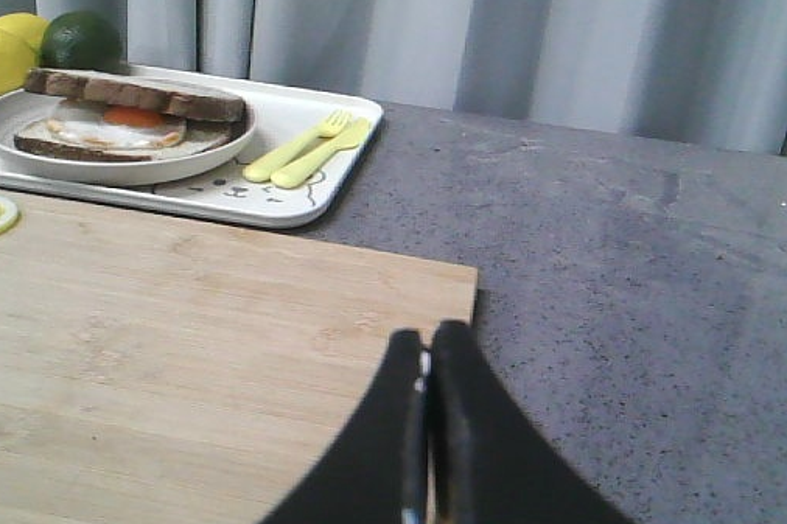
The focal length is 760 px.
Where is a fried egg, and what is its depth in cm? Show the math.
Pixel: (90, 125)
Endpoints: (47, 120), (183, 136)
Size in the image = √((183 − 47)² + (136 − 120)²) = 137 px
Real size ≈ 9.8 cm
Distance = focal length × real size ÷ size in the image = 760 × 9.8 ÷ 137 = 54.4 cm
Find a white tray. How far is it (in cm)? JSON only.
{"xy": [218, 195], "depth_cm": 54.0}
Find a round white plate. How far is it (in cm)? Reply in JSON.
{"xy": [11, 112], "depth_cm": 59.3}
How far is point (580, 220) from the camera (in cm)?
57.0
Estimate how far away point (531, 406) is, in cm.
37.1
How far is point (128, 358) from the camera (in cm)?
34.9
